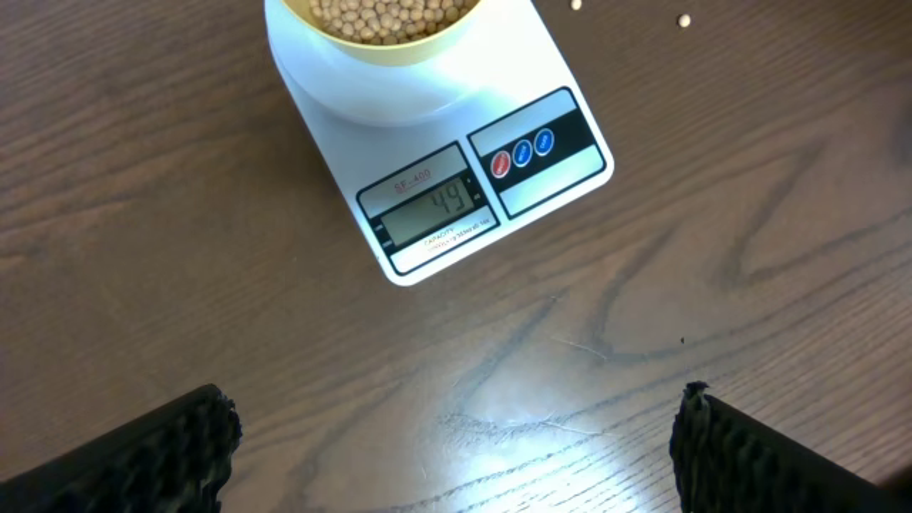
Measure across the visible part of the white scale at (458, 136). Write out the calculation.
Real size ≈ 15.1 cm
Opposite edges: (320, 152), (548, 34)
Apparent size = √((548 − 320)² + (152 − 34)²) = 257 px
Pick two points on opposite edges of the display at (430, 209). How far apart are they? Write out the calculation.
Real size ≈ 5.0 cm
Opposite edges: (388, 231), (466, 192)
Apparent size = √((466 − 388)² + (231 − 192)²) = 87 px
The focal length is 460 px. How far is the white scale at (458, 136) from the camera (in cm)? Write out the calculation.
Depth = focal length × real size ÷ apparent size = 460 × 15.1 ÷ 257 = 27.0 cm
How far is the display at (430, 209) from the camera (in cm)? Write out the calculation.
Depth = focal length × real size ÷ apparent size = 460 × 5.0 ÷ 87 = 26.4 cm
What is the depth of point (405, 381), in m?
0.281
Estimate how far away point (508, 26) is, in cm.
26.1
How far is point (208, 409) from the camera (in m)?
0.090
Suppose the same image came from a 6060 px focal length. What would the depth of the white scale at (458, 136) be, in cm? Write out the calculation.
Depth = focal length × real size ÷ apparent size = 6060 × 15.1 ÷ 257 = 356.1 cm
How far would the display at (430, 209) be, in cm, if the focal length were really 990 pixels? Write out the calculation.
Depth = focal length × real size ÷ apparent size = 990 × 5.0 ÷ 87 = 56.9 cm
